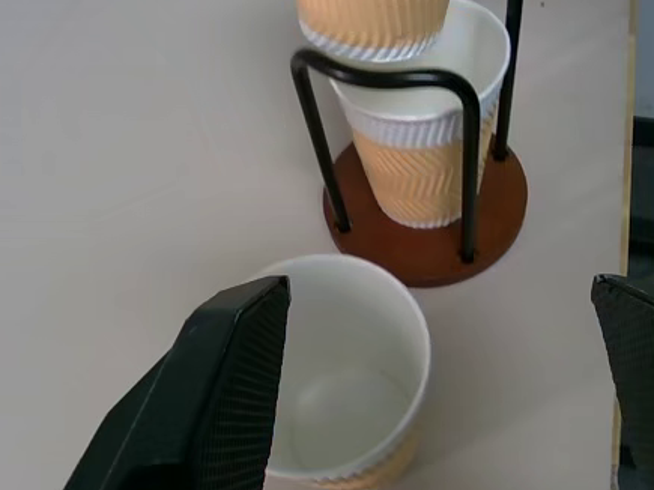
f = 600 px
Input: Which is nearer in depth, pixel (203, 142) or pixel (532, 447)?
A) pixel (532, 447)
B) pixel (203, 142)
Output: A)
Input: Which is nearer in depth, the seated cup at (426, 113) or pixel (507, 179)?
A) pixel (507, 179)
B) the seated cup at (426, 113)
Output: B)
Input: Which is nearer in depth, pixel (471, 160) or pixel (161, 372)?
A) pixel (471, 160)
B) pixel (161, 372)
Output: B)
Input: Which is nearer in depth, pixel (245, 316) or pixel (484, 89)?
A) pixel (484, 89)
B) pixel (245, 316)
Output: B)
